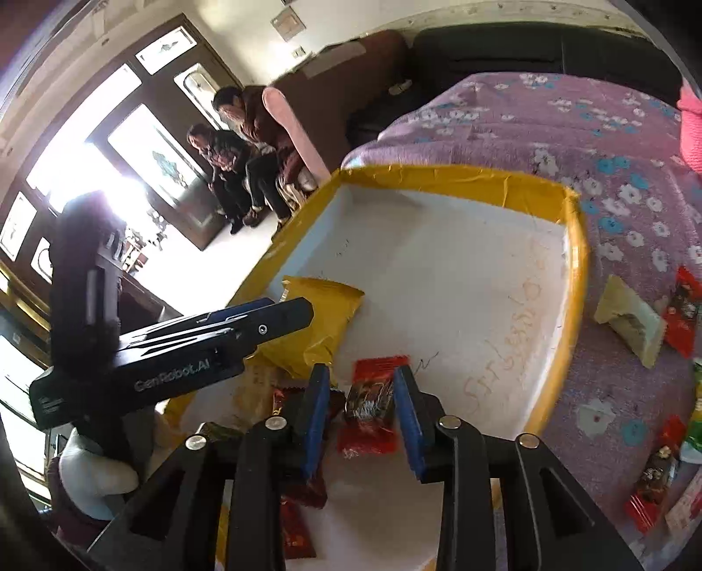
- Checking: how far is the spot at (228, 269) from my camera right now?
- Approximately 213.5 centimeters.
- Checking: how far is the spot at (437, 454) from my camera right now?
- Approximately 6.8 centimeters.
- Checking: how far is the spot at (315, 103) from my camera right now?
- Approximately 99.8 centimeters.
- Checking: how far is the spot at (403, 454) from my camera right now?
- Approximately 12.9 centimeters.
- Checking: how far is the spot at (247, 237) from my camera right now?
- Approximately 228.3 centimeters.
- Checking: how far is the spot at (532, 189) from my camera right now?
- Approximately 14.4 centimeters.
